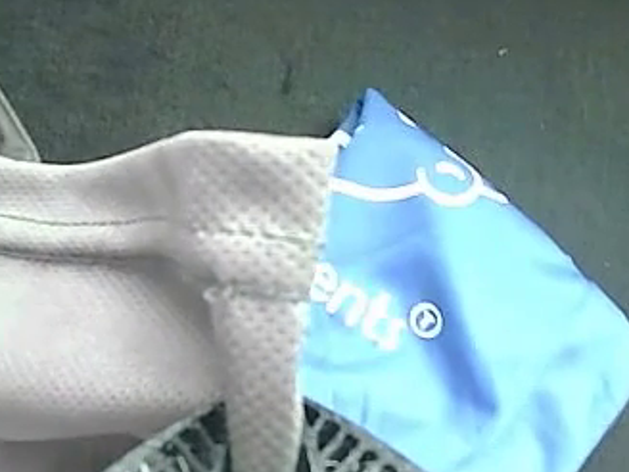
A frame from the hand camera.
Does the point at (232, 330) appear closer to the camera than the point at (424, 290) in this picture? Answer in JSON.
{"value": true}
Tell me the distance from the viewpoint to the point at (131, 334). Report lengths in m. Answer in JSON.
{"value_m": 0.133}
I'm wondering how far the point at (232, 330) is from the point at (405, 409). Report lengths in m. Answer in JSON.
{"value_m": 0.221}
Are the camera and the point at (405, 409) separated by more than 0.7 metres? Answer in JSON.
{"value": false}
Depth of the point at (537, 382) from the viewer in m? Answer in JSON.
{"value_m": 0.340}
